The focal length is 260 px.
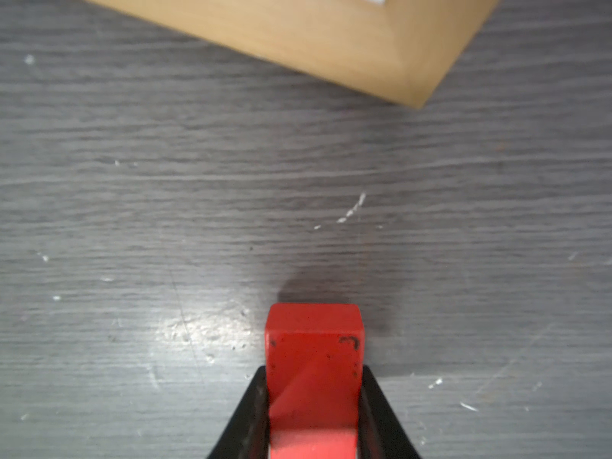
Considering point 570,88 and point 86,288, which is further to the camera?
point 86,288

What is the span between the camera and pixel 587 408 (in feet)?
0.307

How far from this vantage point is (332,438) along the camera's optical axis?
84 millimetres

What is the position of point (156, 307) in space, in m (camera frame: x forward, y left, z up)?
(0.095, 0.054, -0.026)

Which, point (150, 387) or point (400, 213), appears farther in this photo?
point (150, 387)

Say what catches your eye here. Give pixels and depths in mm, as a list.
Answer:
- red block (315, 357): 79 mm

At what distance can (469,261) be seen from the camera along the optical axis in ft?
0.273

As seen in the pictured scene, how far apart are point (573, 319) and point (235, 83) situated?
0.437ft

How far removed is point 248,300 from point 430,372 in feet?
0.238

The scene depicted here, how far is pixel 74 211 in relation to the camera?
3.45 inches

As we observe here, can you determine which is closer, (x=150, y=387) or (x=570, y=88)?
(x=570, y=88)

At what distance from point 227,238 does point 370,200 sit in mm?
48

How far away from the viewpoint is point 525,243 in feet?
0.264

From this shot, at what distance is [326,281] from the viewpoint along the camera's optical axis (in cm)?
8.9

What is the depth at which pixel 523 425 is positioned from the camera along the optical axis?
0.319ft

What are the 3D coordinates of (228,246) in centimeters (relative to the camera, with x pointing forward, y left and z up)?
(8.8, 2.6, -0.5)

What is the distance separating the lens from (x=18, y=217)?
90 mm
